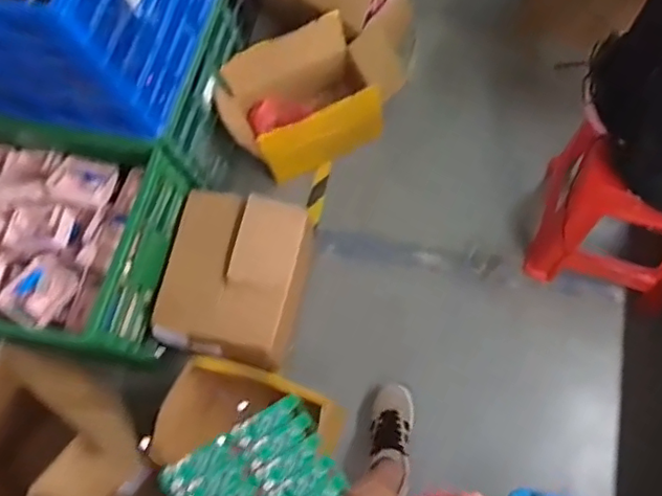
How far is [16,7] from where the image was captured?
3.616 ft

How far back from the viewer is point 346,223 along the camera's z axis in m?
1.692

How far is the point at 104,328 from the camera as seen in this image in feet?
4.374

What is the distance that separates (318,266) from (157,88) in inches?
23.27

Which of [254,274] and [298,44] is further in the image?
[298,44]

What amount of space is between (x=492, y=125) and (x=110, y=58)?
3.070 feet

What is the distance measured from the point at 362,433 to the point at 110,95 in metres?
0.918

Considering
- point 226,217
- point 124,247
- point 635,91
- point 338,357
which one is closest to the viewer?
point 635,91

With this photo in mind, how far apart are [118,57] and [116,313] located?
52.9 centimetres

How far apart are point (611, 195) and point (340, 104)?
713mm

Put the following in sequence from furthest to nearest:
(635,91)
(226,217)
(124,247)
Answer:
(226,217), (124,247), (635,91)

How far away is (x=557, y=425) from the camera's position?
1468mm

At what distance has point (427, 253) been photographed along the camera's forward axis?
1621mm

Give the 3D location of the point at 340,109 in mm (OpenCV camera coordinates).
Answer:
(31, -353, 1540)

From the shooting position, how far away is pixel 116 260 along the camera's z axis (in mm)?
1326

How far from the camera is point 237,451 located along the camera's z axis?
24.34 inches

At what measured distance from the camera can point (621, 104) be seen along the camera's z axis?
3.102 ft

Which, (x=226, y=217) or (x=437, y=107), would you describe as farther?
(x=437, y=107)

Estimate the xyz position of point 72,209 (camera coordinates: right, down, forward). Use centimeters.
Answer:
(-56.6, -8.5, 144.9)

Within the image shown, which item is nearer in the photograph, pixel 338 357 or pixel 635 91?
pixel 635 91

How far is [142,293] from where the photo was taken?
1455 mm

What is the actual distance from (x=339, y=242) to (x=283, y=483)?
3.518 feet

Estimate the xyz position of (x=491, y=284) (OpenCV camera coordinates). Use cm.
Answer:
(43.5, 9.8, 156.5)
